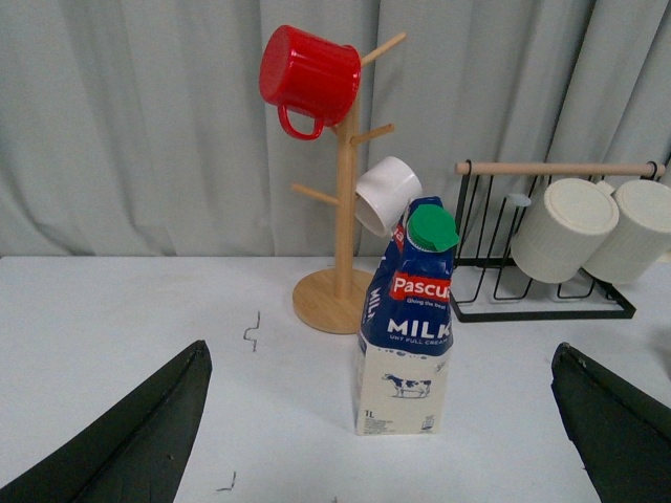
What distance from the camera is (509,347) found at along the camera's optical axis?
1.546 ft

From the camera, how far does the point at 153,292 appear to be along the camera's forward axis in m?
0.55

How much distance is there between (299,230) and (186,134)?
19.1 cm

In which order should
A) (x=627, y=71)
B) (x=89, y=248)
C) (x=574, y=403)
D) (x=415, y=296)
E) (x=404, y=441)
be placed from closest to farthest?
(x=574, y=403) < (x=415, y=296) < (x=404, y=441) < (x=627, y=71) < (x=89, y=248)

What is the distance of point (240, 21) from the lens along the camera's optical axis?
44.1 centimetres

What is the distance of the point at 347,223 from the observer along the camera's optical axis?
464mm

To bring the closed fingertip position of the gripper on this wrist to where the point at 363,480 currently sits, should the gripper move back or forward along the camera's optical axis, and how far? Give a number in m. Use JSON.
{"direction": "forward", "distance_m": 0.233}

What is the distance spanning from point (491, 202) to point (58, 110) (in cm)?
53.9

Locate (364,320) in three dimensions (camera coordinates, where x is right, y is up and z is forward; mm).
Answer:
(23, -49, 330)

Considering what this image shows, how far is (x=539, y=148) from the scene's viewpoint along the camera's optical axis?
1.798 feet

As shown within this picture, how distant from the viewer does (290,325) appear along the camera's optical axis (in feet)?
1.63

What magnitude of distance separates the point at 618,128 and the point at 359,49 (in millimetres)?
342

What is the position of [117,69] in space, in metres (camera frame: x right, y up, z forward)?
(-0.246, 0.213, 0.468)

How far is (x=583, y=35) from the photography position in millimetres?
472

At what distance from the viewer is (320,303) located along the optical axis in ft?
1.68

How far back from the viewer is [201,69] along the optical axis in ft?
1.51

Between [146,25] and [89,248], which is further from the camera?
[89,248]

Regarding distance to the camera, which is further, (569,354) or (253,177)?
(253,177)

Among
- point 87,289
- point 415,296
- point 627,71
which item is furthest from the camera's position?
point 87,289

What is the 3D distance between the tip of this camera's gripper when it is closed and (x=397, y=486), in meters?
0.28

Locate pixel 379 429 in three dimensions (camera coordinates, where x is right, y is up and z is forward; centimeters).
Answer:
(3.8, -14.9, 36.3)

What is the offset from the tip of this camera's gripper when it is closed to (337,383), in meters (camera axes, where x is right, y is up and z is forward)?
(-0.008, -0.105, 0.320)

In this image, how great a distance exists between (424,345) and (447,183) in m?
0.32

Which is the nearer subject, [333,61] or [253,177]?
[333,61]

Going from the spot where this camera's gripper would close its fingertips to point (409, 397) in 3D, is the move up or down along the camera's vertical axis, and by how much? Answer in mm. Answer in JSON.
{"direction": "down", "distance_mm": 91}

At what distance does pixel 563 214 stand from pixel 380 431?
0.915 ft

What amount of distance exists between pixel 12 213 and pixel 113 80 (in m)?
0.25
